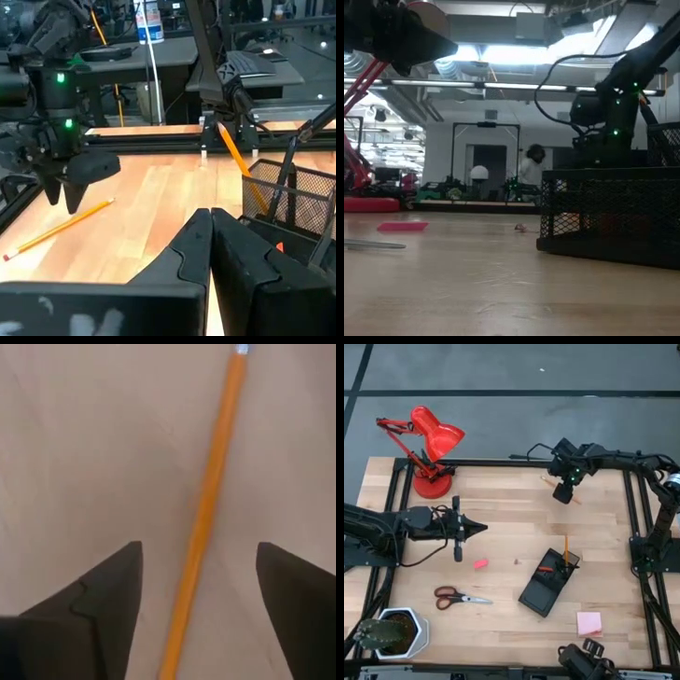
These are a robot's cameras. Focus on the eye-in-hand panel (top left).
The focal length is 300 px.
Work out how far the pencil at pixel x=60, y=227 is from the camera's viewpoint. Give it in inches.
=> 19.0 inches
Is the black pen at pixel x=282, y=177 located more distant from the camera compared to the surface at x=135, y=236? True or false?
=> false
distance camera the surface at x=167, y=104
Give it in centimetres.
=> 101.7 centimetres
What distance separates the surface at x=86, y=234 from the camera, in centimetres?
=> 46.5 centimetres
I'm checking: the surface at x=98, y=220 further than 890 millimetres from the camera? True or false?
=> false
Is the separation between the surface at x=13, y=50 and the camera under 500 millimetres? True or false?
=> true
